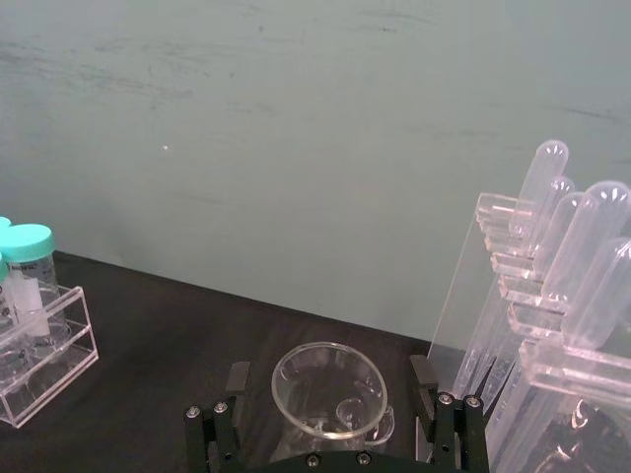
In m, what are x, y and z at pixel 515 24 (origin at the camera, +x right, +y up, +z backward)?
(0.247, 0.262, -0.472)

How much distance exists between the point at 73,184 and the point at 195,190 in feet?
0.888

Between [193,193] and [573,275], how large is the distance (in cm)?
64.0

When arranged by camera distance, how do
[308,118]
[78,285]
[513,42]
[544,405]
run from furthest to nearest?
[308,118] → [513,42] → [78,285] → [544,405]

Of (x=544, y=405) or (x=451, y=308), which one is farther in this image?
(x=451, y=308)

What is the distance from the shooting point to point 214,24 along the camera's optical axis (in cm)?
55.3

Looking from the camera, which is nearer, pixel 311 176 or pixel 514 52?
pixel 514 52

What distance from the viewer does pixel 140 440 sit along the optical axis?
0.894ft

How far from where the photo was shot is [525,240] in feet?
0.653

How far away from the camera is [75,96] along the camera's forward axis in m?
0.669

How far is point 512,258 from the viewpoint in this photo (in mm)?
190

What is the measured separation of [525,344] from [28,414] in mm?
328

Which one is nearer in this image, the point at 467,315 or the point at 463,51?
the point at 463,51

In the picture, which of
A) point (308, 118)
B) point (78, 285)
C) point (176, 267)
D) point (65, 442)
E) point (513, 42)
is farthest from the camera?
point (176, 267)

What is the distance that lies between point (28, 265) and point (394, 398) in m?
0.298

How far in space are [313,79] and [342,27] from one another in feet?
0.254

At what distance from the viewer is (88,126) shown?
0.691 meters

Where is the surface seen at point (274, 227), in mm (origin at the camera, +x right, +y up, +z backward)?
(-70, 18, -685)

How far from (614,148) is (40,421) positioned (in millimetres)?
681

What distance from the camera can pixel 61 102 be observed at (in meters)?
0.682

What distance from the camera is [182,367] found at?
33.4 cm

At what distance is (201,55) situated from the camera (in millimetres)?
580

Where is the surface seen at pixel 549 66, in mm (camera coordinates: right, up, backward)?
(295, 214, -482)
